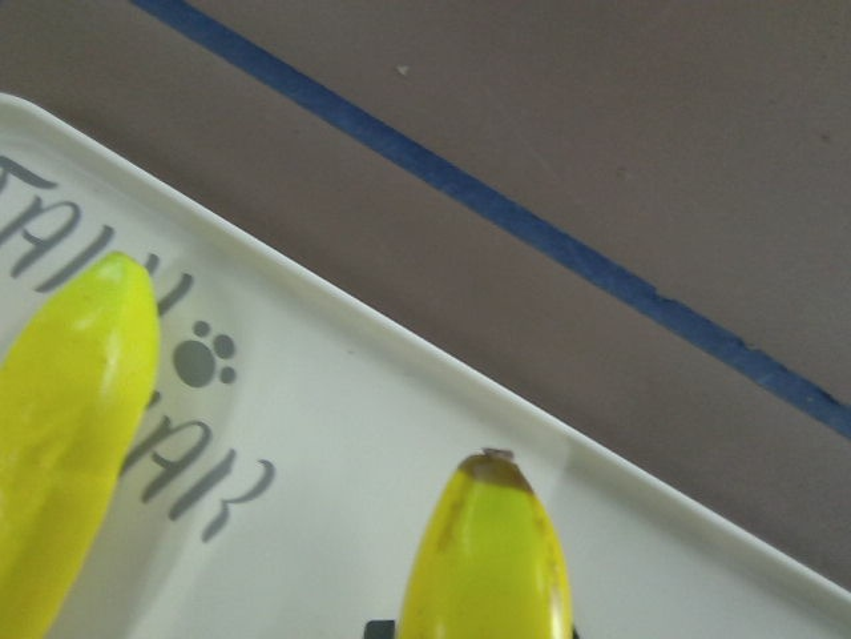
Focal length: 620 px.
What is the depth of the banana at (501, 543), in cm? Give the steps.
Real span ≈ 3.2 cm
Edges: (420, 543), (559, 543)
Span in pixels = 559 - 420 = 139 px
Depth = focal length × real span / span in pixels = 620 × 3.2 / 139 = 14.3 cm
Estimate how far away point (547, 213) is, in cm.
20.0
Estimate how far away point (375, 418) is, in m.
0.188
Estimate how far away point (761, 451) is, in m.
0.194
